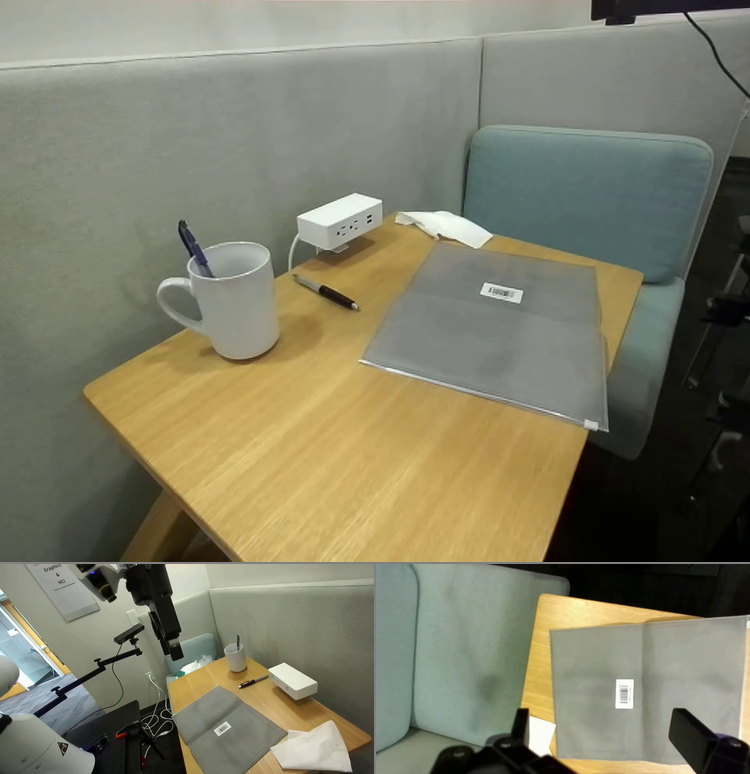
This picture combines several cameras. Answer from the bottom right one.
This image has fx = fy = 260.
The grey pouch at (661, 677) is approximately thirty-four centimetres in width.
